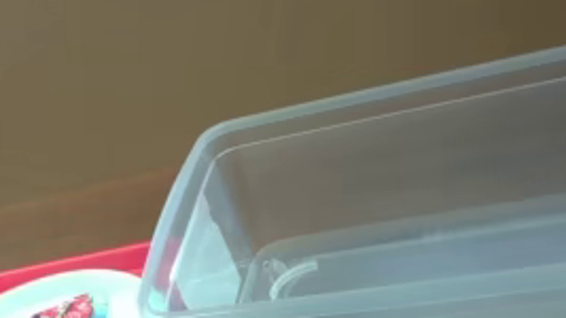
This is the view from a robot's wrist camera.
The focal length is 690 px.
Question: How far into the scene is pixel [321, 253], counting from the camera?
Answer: About 17.0 inches

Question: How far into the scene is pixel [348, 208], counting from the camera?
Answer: About 16.6 inches

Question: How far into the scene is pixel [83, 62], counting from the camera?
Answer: About 23.4 inches

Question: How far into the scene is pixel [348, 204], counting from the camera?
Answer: About 16.6 inches

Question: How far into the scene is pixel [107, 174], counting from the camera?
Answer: About 25.4 inches

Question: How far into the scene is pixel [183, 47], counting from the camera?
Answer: About 23.2 inches

